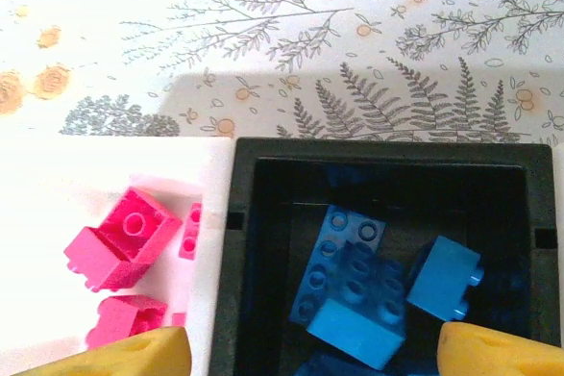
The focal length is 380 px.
Given the pink brick near <127, 315> and the blue lego near <445, 268>, the object closer to the gripper's fingertips is the blue lego.
Carrying the blue lego near <445, 268> to the blue brick near <359, 318> means a horizontal move to the left in the frame.
